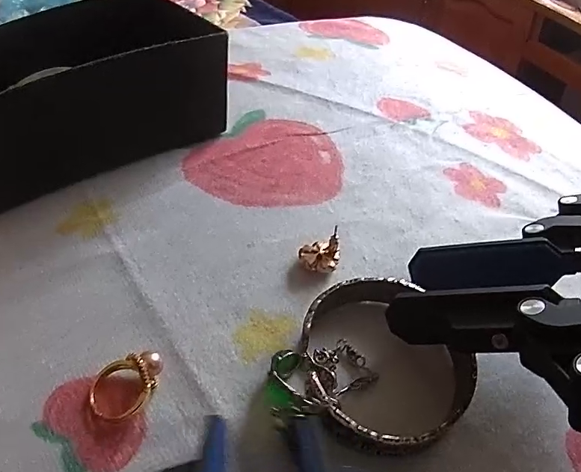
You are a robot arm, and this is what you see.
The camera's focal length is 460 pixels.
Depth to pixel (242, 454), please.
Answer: Roughly 11.6 cm.
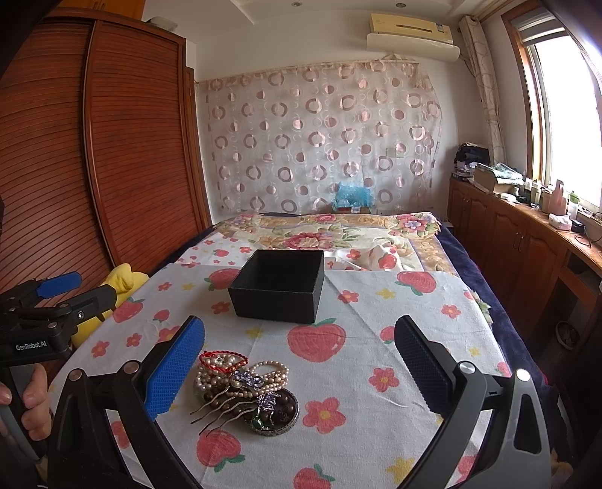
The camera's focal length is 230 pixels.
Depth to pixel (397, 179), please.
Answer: Roughly 190.1 cm.
